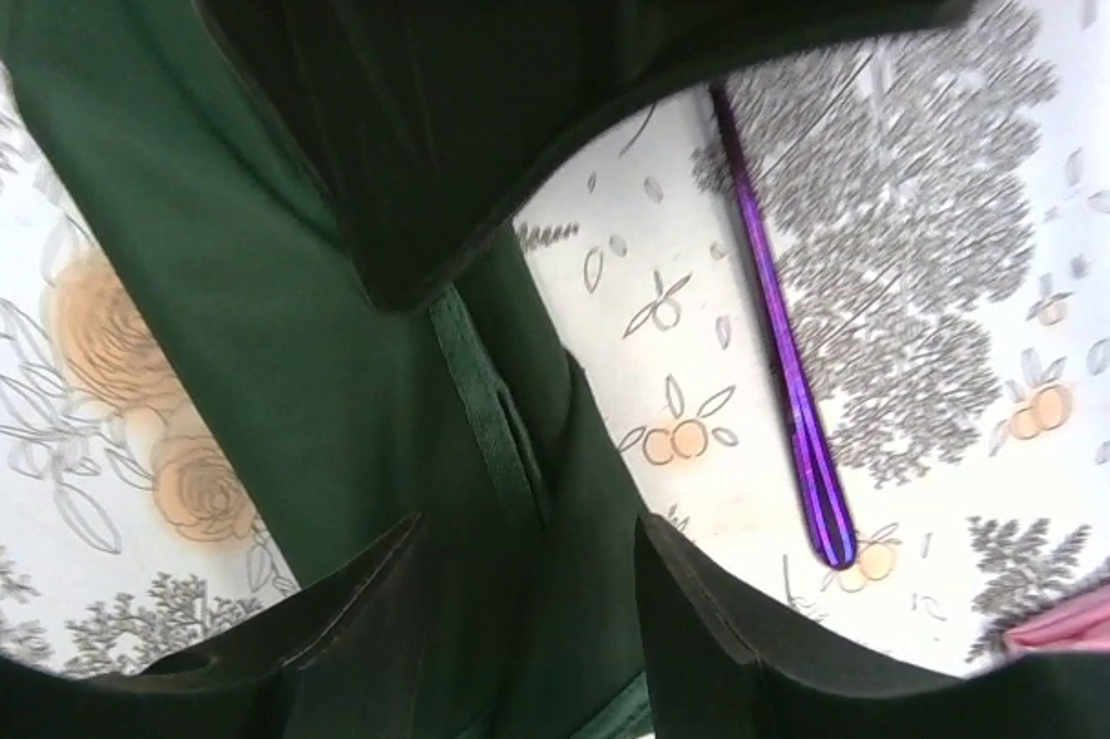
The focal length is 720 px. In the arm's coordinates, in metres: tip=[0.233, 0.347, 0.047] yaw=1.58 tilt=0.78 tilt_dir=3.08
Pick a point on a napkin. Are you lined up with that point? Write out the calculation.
Napkin: at (283, 303)
Where the gripper would land if it went straight down: (528, 512)
Gap right in the picture ≈ -0.055 m
Gap up in the picture ≈ 0.048 m
Picture right, in the arm's axes = (cos(yaw), sin(yaw)) = (cos(1.58), sin(1.58)) = (-0.009, 1.000)
Picture up, in the arm's axes = (-sin(yaw), cos(yaw)) = (-1.000, -0.009)
Move = gap right * picture right + gap up * picture up = -0.055 * (-0.009, 1.000) + 0.048 * (-1.000, -0.009) = (-0.048, -0.055) m
New position = tip + move = (0.233, 0.347) + (-0.048, -0.055) = (0.185, 0.292) m
Distance to move = sqrt((-0.048)^2 + (-0.055)^2) = 0.073 m
Lined up (within 0.02 m)? 0.073 >= 0.02, so no
